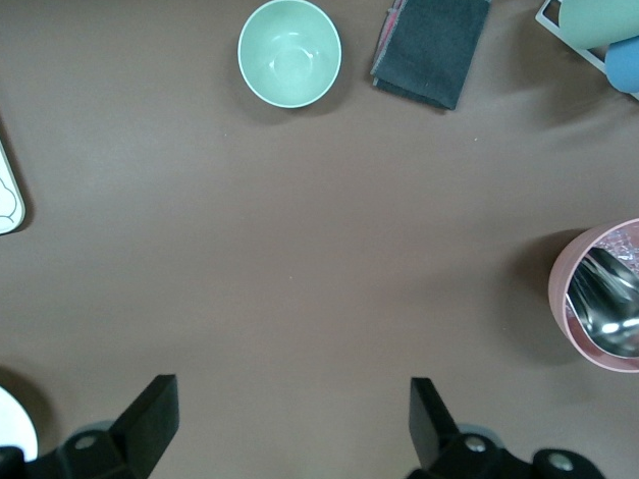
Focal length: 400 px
What's the z-distance of the surface at <428, 175> from the camera? Use cm. Round it.
54
Could you estimate how far the surface at <386, 373> is from the camera? Use cm. Round it.
58
What is the depth value of the surface at <484, 249>? Use cm. Round it.
55
how much further back is the surface at <184, 441> compared to the surface at <541, 65>
Use cm. Round it.
9
Say whether the surface at <485, 279> is located less than 100 cm from the camera that shot this. Write 1 for yes and 0 for no.
1
Give me the depth of the surface at <440, 215>. Use cm. Round it.
55
Using depth, how far is the surface at <484, 249> from the surface at <485, 279>? Use cm. Round it.
4
